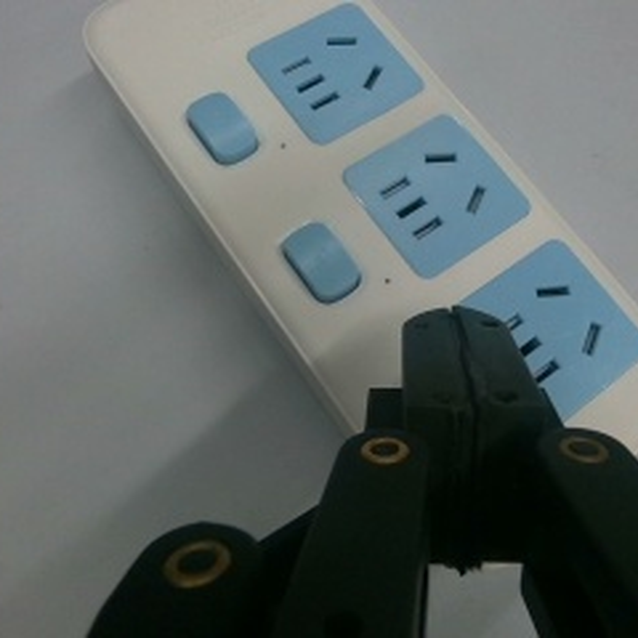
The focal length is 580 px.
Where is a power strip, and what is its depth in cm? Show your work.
Location: (378, 219)
Edge pixels: (269, 315), (483, 131)
Apparent size = √((483 - 269)² + (315 - 131)²) = 282 px
True size ≈ 7.1 cm
Distance = focal length · true size / apparent size = 580 · 7.1 / 282 = 14.6 cm
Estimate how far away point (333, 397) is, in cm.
12.5
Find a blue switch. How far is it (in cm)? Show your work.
Location: (219, 120)
Edge pixels: (205, 142), (241, 114)
Apparent size = √((241 - 205)² + (142 - 114)²) = 46 px
True size ≈ 1.1 cm
Distance = focal length · true size / apparent size = 580 · 1.1 / 46 = 13.9 cm
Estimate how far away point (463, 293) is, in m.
0.13
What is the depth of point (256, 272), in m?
0.13
